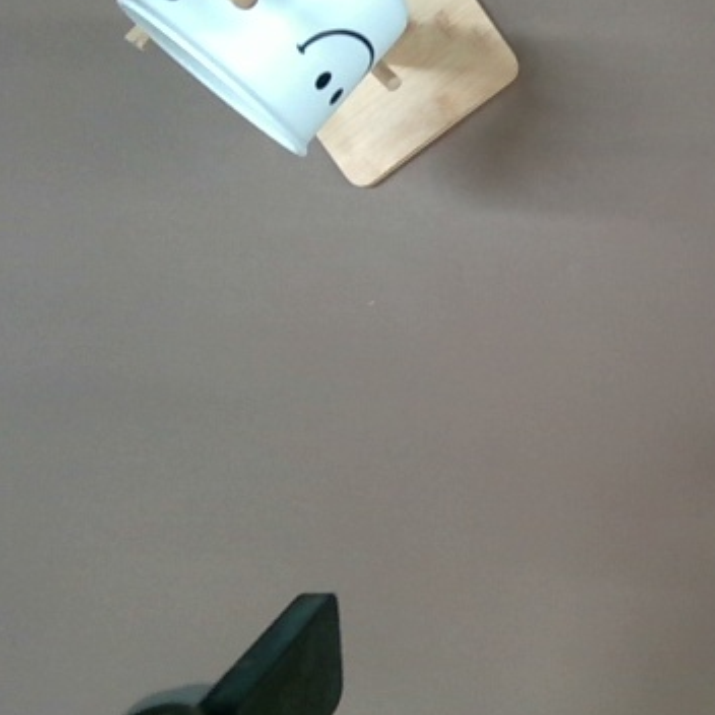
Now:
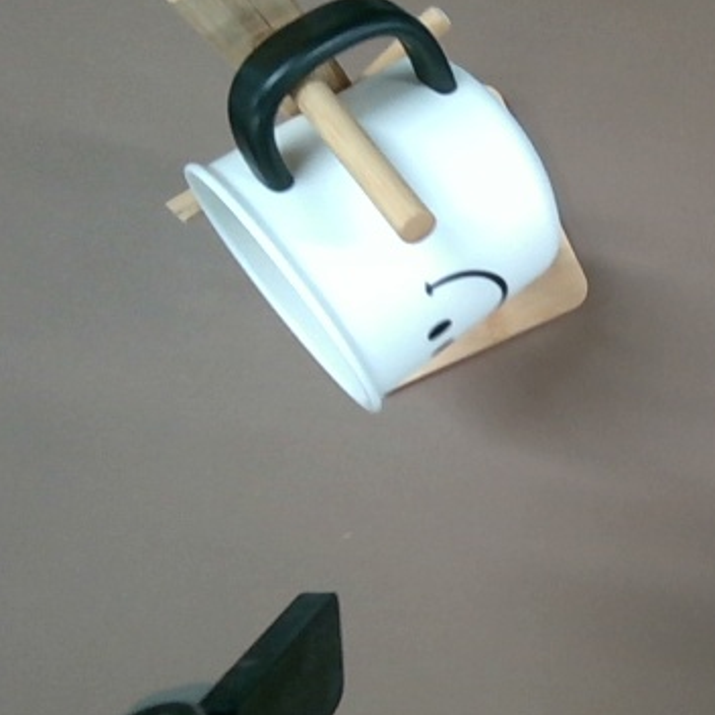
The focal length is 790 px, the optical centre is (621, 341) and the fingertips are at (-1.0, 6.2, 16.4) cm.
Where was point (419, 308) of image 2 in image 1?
[297, 64]
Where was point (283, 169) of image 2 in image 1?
out of view
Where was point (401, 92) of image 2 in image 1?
out of view
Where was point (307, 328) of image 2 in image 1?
[237, 102]
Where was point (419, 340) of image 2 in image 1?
[309, 89]
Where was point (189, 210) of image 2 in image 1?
[141, 39]
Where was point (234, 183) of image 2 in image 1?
[148, 3]
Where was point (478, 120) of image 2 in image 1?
out of view
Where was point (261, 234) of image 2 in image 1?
[170, 32]
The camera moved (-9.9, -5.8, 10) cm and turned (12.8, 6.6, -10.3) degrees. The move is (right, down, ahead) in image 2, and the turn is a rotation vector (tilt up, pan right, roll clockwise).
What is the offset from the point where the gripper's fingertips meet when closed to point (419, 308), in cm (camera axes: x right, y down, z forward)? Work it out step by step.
Same point in image 1: (297, 64)
Lens distortion: small
Without the rotation = (297, 64) rotated by (-12.8, -6.6, 10.3) degrees = (249, 181)
Disparity in x = 249 - 419 = -170 px
Pixels from centre = 249 - 621 = -372 px
Depth = (focal length · move right - pixels from centre · move ahead) / disparity = (790 · (-9.9) - (-372) · 10) / (-170) = (-7821 - (-3720)) / (-170) = -4101 / (-170) = 24.1 cm
Right of the camera = (x - centre x) · depth / focal length = (419 - 621) · 24.1 / 790 = -6.2 cm
Down from the camera = (y - centre y) · depth / focal length = (308 - 341) · 24.1 / 790 = -1.0 cm
Offset = (right, down, depth) - fingertips = (-6.2, -1.0, 24.1) - (-1.0, 6.2, 16.4) = (-5.2, -7.2, 7.7) cm
Would the fingertips close on that exact spot? no
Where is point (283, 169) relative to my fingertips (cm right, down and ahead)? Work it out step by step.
Same point in image 1: out of view, so can't triangulate
Depth ≈ 21.3 cm
Right of the camera = (x - centre x) · depth / focal length = (283 - 621) · 21.3 / 790 = -9.1 cm
Down from the camera = (y - centre y) · depth / focal length = (169 - 341) · 21.3 / 790 = -4.6 cm
Offset = (right, down, depth) - fingertips = (-9.1, -4.6, 21.3) - (-1.0, 6.2, 16.4) = (-8.1, -10.8, 4.9) cm
Would the fingertips close on that exact spot? no
